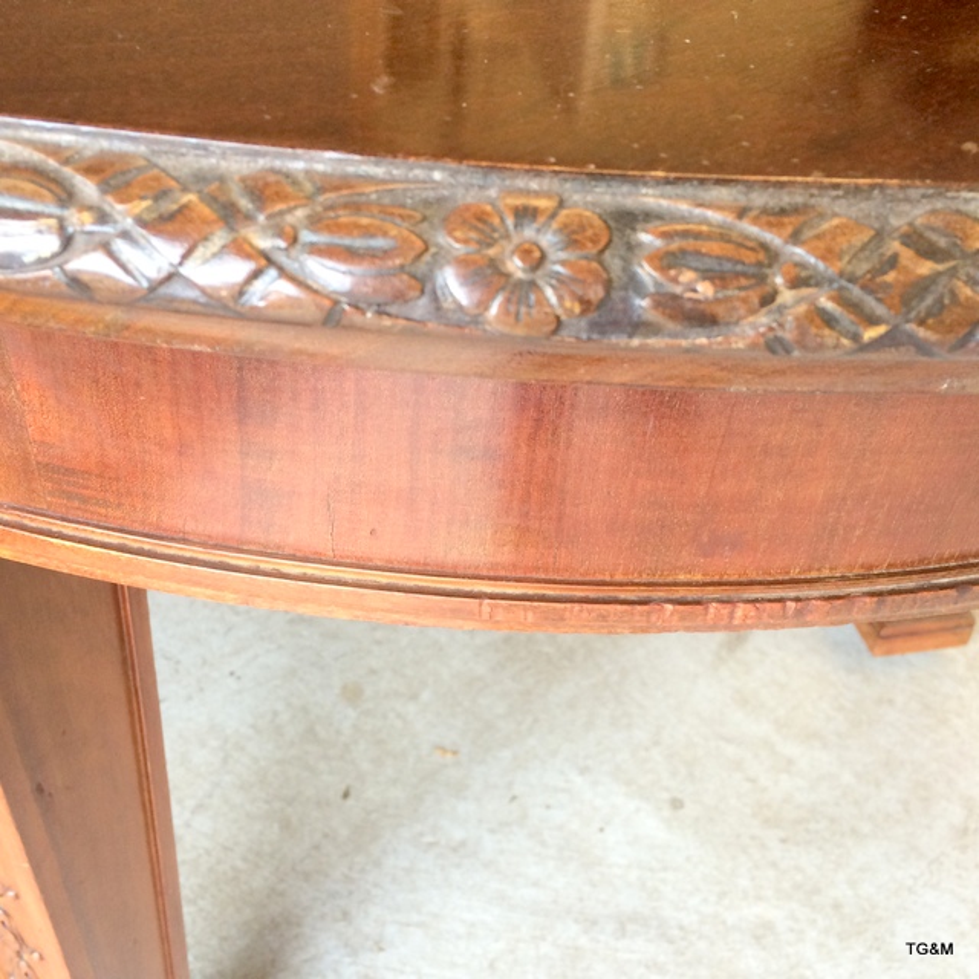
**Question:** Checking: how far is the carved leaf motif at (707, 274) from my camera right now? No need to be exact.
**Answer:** 0.42m

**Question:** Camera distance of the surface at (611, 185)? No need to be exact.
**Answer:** 0.41m

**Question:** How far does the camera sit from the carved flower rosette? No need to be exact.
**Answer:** 0.41m

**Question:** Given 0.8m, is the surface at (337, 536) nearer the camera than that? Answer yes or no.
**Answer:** yes

